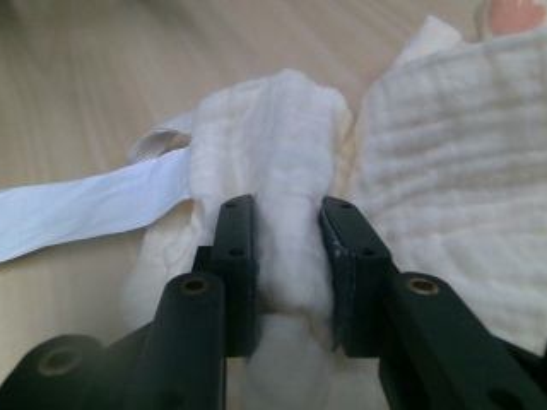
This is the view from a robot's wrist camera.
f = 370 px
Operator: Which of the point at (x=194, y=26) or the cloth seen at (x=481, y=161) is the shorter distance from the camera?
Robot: The cloth seen at (x=481, y=161).
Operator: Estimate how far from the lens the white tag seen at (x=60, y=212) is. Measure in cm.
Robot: 12.2 centimetres.
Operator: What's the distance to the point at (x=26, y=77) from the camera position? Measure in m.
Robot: 0.174 metres.
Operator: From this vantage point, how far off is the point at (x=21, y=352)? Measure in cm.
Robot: 10.8 centimetres.
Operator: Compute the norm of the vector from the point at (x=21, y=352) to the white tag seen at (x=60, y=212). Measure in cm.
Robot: 4.5 centimetres.
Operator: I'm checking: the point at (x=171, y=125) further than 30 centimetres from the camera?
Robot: No.
